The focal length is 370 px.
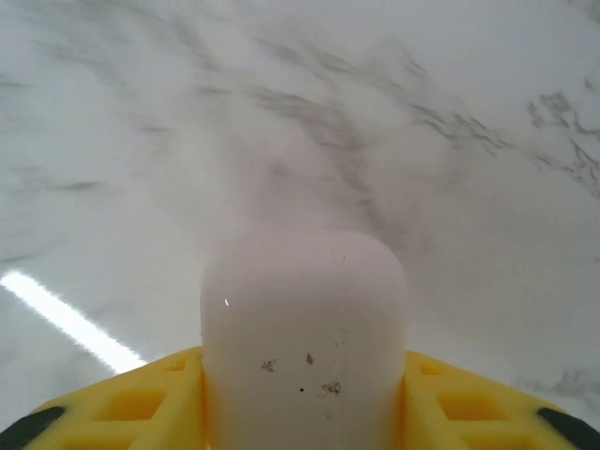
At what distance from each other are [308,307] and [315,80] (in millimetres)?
76

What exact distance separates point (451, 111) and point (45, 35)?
5.15 inches

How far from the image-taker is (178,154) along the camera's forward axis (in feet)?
0.390

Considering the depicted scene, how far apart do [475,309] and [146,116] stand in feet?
0.404

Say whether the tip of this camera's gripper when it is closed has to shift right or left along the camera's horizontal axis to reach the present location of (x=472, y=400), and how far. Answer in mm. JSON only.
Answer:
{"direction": "right", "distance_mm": 32}

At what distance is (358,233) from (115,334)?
0.088 m

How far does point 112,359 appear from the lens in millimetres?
126

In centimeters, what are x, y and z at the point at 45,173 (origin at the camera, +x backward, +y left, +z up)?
(-12.1, 8.4, 1.8)

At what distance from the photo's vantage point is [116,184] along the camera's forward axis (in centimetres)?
12.1

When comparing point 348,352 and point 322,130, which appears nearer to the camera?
point 348,352

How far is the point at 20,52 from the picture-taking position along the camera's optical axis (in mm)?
118

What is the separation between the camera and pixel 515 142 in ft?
0.375

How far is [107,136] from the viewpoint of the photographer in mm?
119

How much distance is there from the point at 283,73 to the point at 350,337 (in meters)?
0.084

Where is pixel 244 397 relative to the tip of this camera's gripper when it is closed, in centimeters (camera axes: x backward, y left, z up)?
(2.2, 1.1, 0.3)

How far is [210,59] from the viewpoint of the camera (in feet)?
0.380

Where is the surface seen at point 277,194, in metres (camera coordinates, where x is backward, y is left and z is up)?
(-0.119, 0.007, 0.011)

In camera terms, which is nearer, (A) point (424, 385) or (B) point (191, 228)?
(A) point (424, 385)

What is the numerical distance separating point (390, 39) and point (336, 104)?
2.6 centimetres

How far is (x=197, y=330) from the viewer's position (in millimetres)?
124

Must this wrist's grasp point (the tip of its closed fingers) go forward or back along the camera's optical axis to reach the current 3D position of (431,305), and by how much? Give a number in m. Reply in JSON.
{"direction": "forward", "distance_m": 0.027}

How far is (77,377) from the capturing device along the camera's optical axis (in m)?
0.127

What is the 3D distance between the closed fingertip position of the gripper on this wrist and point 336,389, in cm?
2.5

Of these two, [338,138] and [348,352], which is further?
[338,138]

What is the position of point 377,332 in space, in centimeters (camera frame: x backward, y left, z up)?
(-7.2, -1.5, -2.0)
